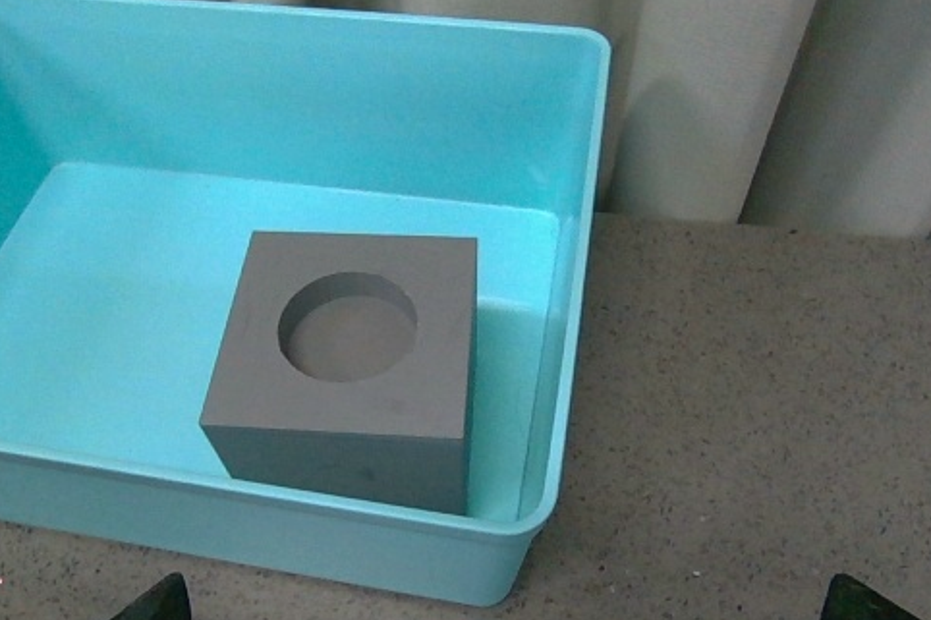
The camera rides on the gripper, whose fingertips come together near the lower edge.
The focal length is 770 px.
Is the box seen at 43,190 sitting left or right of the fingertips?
left
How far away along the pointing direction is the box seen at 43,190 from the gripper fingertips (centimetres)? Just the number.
37
